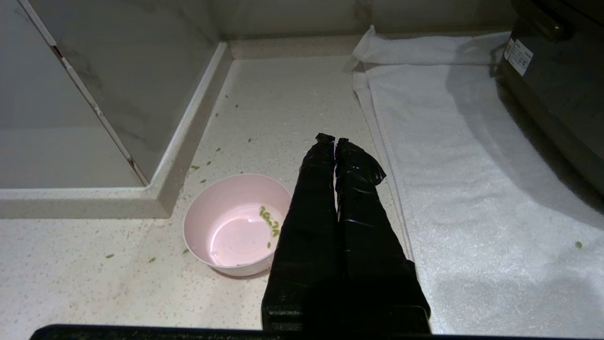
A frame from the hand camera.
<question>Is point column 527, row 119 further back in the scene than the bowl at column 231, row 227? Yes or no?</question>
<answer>yes</answer>
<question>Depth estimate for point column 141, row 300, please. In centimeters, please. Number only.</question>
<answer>32</answer>
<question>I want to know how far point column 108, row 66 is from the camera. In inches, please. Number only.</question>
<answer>12</answer>
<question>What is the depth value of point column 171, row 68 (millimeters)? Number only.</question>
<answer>423</answer>
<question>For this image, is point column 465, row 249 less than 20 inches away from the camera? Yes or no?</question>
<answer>yes</answer>
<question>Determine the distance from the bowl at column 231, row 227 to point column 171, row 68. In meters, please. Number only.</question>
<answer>0.24</answer>
